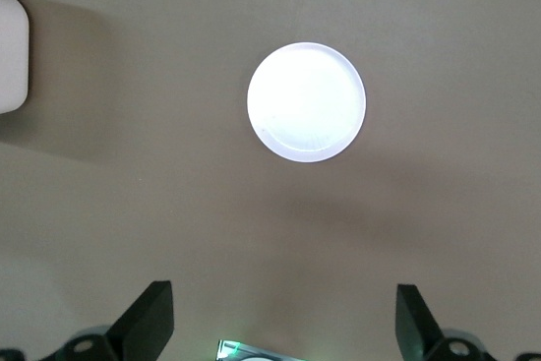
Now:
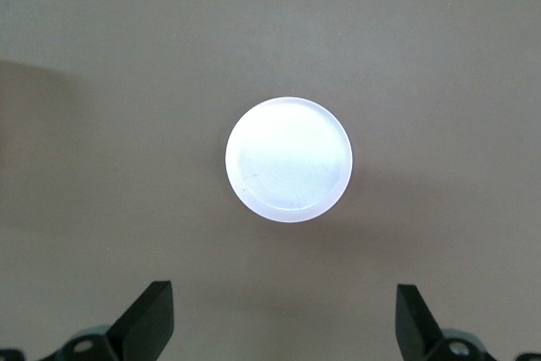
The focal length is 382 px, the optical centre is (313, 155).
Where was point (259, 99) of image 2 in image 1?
[281, 44]
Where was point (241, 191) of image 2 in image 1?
[260, 131]
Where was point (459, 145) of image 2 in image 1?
[471, 97]
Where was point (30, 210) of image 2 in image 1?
[72, 139]
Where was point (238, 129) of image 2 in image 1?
[260, 71]
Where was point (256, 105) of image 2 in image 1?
[278, 49]
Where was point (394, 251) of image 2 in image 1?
[401, 196]
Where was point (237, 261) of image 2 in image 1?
[254, 196]
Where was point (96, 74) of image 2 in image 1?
[132, 15]
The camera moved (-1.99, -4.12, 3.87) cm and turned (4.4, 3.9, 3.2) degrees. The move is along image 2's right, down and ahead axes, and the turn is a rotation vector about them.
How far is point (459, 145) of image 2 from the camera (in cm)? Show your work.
Match in image 1: (471, 97)
Lens distortion: small
Without the rotation = (471, 97) rotated by (-4.4, -3.9, -3.2) degrees = (438, 120)
Disparity in y = 120 - 145 = -25 px
Pixels from centre = 120 - 155 = -35 px
Depth = (focal length × move down - pixels from centre × move ahead) / disparity = (382 × (-4.12) - (-35) × 3.87) / (-25) = (-1573.84 - (-135.45)) / (-25) = -1438.39 / (-25) = 57.5 cm
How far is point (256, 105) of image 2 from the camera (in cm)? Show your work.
Match in image 1: (278, 49)
Lens distortion: small
Without the rotation = (278, 49) rotated by (-4.4, -3.9, -3.2) degrees = (247, 82)
Disparity in y = 82 - 105 = -23 px
Pixels from centre = 82 - 155 = -73 px
Depth = (focal length × move down - pixels from centre × move ahead) / disparity = (382 × (-4.12) - (-73) × 3.87) / (-23) = (-1573.84 - (-282.51)) / (-23) = -1291.33 / (-23) = 56.1 cm
